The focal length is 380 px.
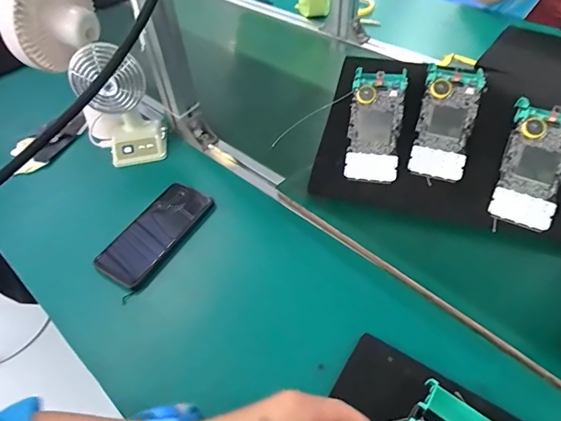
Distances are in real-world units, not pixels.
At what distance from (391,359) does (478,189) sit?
241 mm

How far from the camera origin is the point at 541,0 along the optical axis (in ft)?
2.829

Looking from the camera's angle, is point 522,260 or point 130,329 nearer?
point 522,260

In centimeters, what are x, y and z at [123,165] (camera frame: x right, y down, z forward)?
(-25.1, -7.2, 61.0)

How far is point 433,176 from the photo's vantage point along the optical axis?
49.5 cm

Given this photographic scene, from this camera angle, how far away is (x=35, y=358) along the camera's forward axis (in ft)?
4.253

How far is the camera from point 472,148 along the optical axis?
19.28 inches

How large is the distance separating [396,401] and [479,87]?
0.397m

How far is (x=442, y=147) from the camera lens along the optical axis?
1.640 ft

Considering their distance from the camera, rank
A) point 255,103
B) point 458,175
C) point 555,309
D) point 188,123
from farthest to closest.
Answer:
point 255,103 → point 188,123 → point 458,175 → point 555,309

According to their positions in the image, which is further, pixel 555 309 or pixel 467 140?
pixel 467 140

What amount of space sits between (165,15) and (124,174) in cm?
24.9

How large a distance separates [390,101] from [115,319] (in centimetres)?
54.9

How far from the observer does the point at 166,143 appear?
623 mm

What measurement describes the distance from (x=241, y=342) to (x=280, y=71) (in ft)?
2.059

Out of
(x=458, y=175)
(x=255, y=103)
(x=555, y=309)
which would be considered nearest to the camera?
(x=555, y=309)

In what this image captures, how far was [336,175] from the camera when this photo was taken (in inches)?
20.28

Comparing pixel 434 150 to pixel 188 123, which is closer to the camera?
pixel 434 150

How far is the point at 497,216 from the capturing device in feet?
1.511

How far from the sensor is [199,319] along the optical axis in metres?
0.676

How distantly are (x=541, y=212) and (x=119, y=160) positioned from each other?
58.6 cm

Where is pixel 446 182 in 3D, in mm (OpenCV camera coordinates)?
(214, -36, 491)

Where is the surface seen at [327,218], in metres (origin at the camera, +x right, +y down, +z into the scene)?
(0.063, 0.011, 0.515)
